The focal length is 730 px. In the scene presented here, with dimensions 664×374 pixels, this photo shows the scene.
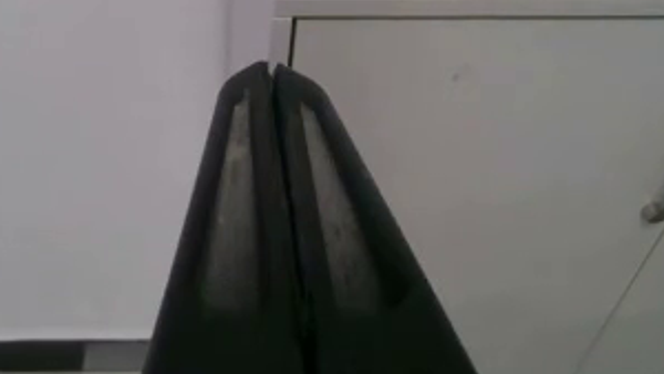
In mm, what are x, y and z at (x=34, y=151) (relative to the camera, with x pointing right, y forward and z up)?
(-258, 591, 29)

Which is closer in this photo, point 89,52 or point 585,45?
point 585,45

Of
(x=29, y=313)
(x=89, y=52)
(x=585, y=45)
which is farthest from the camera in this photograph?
(x=29, y=313)

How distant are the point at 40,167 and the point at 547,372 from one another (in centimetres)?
42.5

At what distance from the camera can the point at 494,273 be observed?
1.367ft

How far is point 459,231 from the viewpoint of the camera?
0.384 metres

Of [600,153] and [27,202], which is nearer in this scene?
[600,153]

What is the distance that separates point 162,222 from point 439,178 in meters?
0.388

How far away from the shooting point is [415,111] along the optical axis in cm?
31.8

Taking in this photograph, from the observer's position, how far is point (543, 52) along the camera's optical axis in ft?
1.017

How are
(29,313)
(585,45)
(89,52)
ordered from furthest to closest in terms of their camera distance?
1. (29,313)
2. (89,52)
3. (585,45)

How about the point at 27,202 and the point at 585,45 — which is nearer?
the point at 585,45

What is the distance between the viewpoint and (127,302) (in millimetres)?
756

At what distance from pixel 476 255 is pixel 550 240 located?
0.038 metres

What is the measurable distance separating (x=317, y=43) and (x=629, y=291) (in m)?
0.268

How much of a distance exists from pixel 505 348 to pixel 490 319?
37mm

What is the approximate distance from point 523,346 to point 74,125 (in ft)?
1.231

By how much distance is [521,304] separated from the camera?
17.45 inches

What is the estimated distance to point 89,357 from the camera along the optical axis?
80.5 centimetres

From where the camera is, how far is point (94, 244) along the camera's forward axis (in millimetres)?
684

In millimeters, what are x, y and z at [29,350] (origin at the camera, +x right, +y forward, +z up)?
(-338, 776, -184)

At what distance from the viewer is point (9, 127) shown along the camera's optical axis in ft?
1.866

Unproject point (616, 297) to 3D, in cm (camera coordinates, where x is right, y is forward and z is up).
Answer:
(16.0, 45.5, -6.2)
